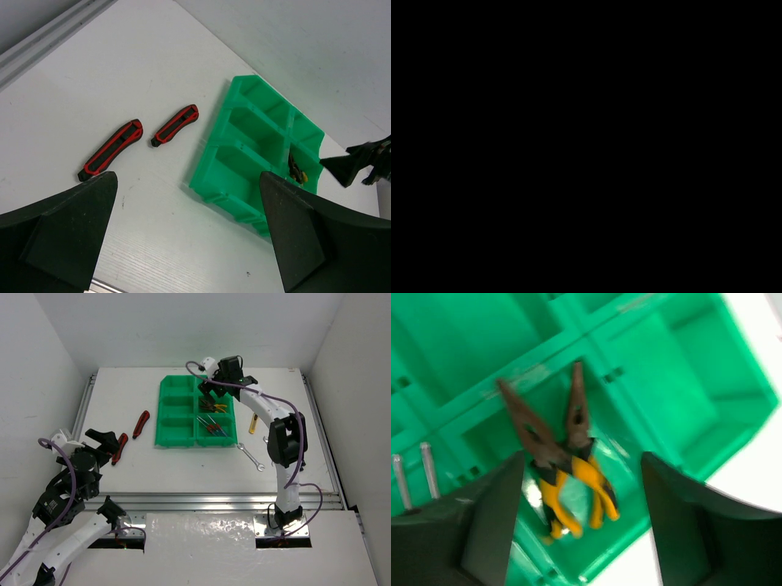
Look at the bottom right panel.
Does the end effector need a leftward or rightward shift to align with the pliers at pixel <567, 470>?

left

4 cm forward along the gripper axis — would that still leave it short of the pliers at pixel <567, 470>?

nope

